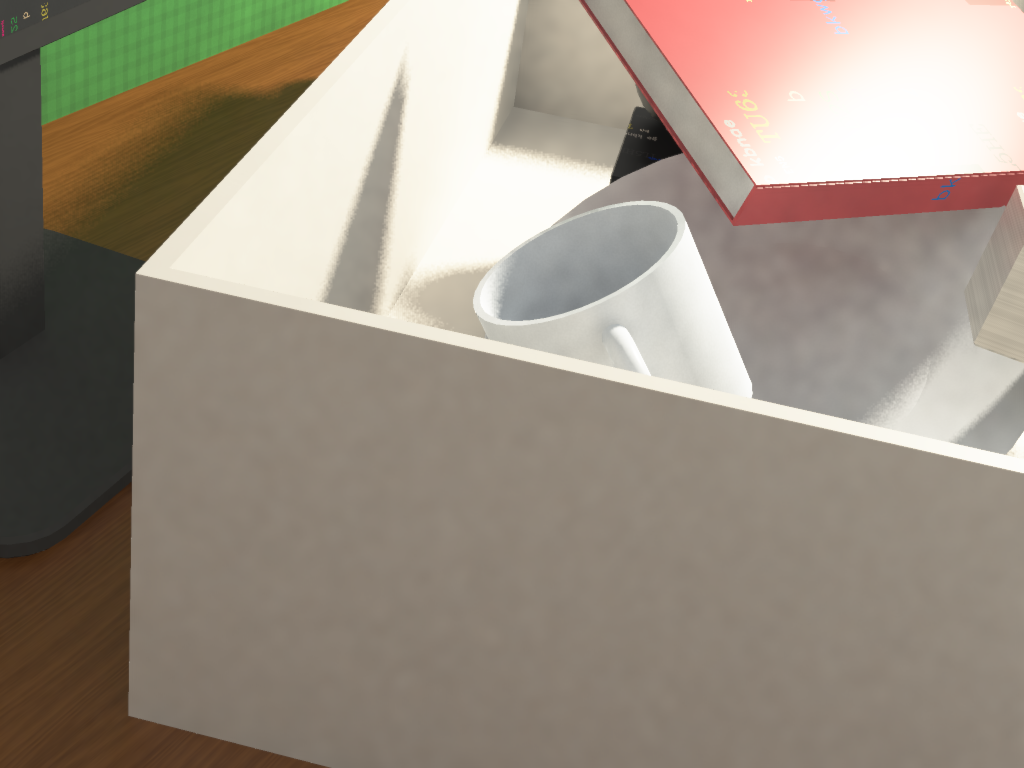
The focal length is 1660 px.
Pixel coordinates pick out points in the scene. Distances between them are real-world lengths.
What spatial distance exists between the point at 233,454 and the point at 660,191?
0.369 meters

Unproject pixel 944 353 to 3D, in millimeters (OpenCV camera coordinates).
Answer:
(188, -13, 721)

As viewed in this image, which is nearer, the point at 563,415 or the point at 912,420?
the point at 563,415

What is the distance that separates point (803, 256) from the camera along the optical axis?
0.781 metres

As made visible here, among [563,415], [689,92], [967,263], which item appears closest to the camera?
[563,415]

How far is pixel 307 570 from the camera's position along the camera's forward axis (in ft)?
1.683

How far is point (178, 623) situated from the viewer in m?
0.535

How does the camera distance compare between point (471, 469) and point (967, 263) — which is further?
point (967, 263)

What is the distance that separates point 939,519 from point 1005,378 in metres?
0.253

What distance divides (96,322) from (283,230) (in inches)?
7.87

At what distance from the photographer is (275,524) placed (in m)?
0.507

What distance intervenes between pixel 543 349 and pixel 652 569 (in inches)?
5.41

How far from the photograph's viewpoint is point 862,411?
2.338 ft

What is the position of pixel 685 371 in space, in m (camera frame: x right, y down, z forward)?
(0.064, -0.005, 0.610)

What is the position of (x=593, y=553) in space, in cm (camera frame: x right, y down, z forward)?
(2.4, 5.0, 48.7)

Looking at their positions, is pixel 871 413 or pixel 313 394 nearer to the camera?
pixel 313 394

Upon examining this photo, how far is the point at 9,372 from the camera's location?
2.331 ft

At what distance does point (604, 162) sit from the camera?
3.295ft

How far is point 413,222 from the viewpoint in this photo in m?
0.820

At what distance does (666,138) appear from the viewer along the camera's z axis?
0.847 m

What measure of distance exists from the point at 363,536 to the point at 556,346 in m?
0.129

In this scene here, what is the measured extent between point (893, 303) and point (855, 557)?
0.303 m

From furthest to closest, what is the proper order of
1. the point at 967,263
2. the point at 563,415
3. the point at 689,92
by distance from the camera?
the point at 967,263 > the point at 689,92 > the point at 563,415
